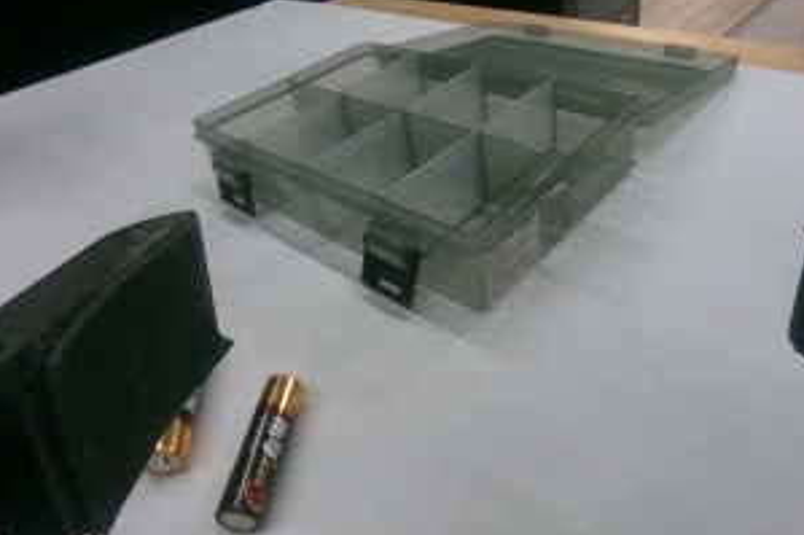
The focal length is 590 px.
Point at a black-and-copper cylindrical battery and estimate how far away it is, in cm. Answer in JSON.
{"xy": [248, 493], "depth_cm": 16.9}
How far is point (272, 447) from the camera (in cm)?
18.2
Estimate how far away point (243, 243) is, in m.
0.29
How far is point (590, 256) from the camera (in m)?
0.25
